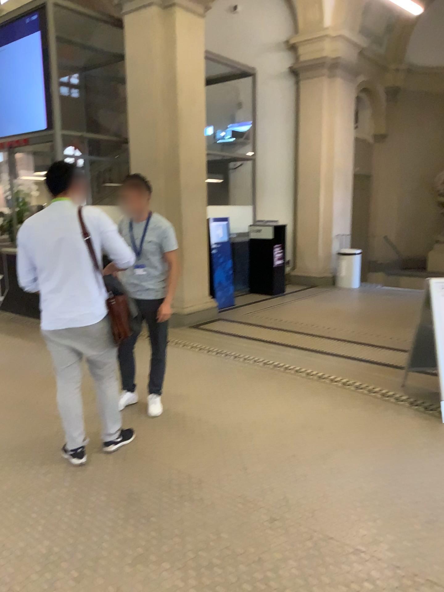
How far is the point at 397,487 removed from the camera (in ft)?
8.88

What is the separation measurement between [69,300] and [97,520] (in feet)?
3.82

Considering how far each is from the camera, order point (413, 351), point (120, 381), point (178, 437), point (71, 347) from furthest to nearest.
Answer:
point (413, 351) → point (120, 381) → point (178, 437) → point (71, 347)

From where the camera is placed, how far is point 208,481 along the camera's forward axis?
110 inches

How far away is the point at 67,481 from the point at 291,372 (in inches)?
92.1

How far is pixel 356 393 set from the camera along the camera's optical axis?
13.4 ft

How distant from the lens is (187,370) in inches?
185

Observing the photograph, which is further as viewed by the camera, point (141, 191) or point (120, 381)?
point (120, 381)

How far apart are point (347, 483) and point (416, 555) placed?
1.97 feet

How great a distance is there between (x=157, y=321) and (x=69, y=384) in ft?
2.80

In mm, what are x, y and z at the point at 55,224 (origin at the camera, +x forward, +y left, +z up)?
(2746, 937, 391)

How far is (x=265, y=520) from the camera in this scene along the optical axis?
8.00 ft

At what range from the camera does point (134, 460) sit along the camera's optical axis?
3.02 metres

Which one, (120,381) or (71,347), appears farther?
(120,381)

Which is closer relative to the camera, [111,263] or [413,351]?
[111,263]

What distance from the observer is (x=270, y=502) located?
2590mm

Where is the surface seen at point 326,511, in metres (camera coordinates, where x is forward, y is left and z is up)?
(2.51, -0.53, -1.11)

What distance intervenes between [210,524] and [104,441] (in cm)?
102

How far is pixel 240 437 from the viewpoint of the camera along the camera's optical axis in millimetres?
3330

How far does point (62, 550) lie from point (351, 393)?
2.60 meters

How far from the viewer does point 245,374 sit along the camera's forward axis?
455 centimetres

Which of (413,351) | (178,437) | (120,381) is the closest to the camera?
(178,437)

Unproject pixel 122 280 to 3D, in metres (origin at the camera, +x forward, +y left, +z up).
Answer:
(3.35, 0.68, 0.10)
